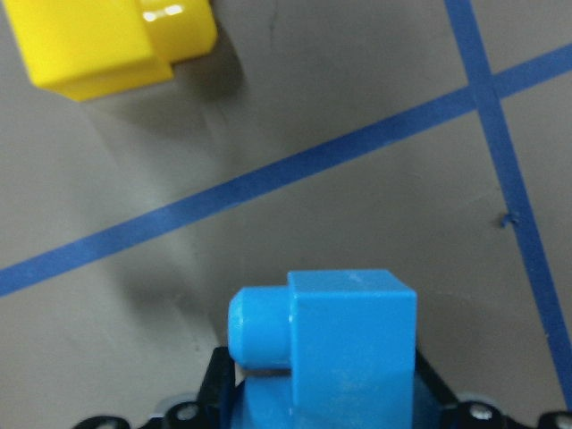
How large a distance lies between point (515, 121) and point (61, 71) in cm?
16.5

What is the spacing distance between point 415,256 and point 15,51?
0.564ft

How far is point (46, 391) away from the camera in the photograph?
167 millimetres

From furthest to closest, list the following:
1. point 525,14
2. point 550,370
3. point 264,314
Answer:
point 550,370, point 525,14, point 264,314

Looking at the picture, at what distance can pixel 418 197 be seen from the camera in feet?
0.549

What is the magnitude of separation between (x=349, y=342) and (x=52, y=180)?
12.4cm

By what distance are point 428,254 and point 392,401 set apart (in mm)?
69

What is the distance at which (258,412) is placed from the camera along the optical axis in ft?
0.388

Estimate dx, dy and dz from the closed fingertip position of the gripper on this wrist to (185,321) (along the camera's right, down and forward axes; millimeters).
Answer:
(-54, -15, 7)

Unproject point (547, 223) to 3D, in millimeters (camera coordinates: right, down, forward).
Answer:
(108, 4, 173)

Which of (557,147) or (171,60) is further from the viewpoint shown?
(557,147)

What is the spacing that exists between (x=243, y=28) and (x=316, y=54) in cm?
2.9

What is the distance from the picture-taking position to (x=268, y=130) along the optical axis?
160 millimetres

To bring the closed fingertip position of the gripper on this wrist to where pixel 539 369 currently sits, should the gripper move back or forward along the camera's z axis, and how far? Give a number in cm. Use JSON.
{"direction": "forward", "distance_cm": 2.1}

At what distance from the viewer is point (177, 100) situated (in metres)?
0.156

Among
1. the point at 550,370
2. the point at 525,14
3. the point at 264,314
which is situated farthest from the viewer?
the point at 550,370

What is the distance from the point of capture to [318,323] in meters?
0.120

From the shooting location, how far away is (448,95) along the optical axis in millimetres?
163

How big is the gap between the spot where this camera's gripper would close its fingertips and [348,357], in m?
0.044

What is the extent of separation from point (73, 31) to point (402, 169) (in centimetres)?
12.3

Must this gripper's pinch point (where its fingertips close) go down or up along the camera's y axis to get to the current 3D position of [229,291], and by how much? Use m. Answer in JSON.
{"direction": "up", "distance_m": 0.027}

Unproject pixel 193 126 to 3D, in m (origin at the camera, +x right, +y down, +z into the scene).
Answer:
(-0.037, -0.033, 0.158)

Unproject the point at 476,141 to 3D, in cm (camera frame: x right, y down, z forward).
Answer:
(7.5, -2.9, 16.6)

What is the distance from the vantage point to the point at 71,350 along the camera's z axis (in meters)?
0.166

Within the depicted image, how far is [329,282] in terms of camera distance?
0.130 m

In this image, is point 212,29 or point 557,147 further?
point 557,147
